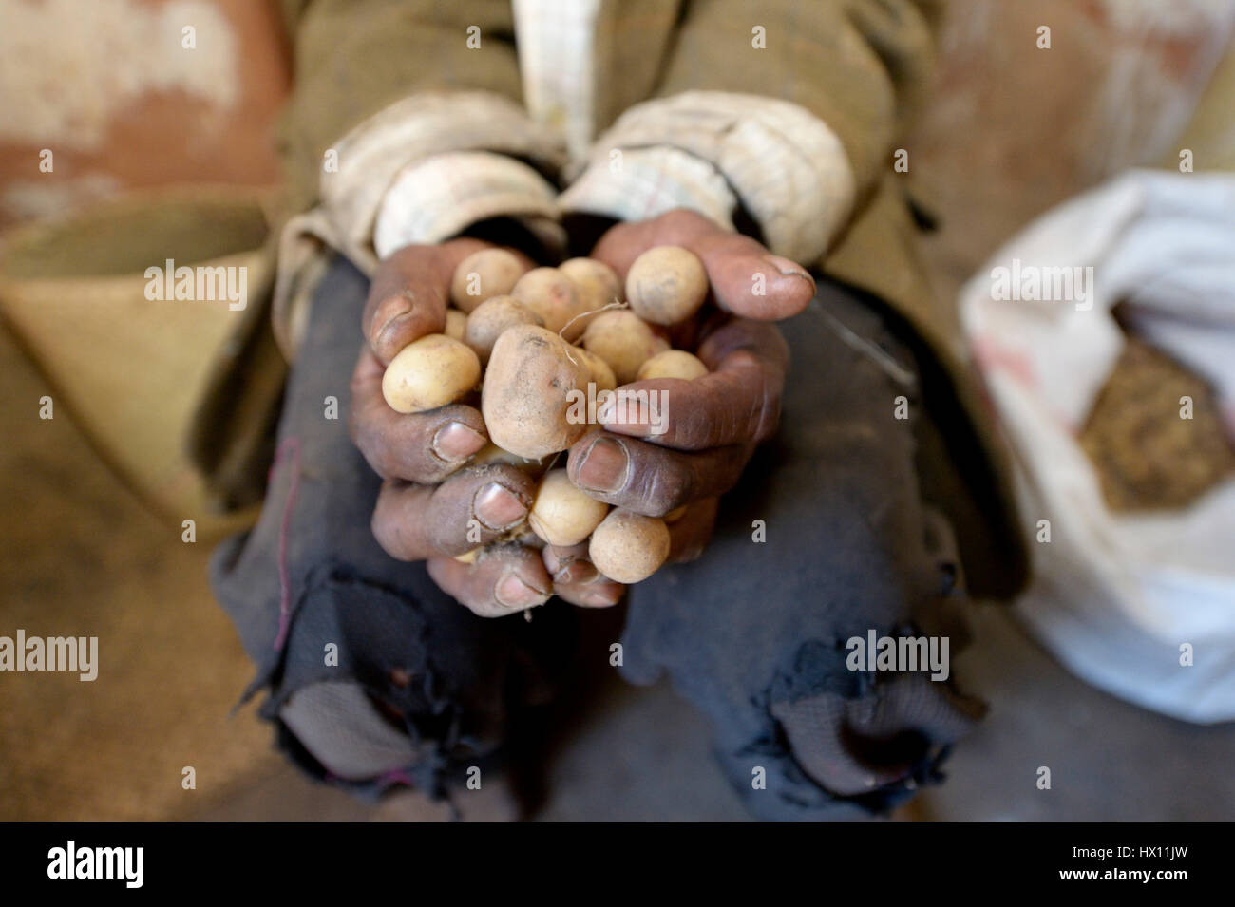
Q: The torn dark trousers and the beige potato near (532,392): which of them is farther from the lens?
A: the torn dark trousers
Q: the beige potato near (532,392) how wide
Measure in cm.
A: 4.5 cm
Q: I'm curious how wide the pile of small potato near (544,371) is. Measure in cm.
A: 14.4 cm
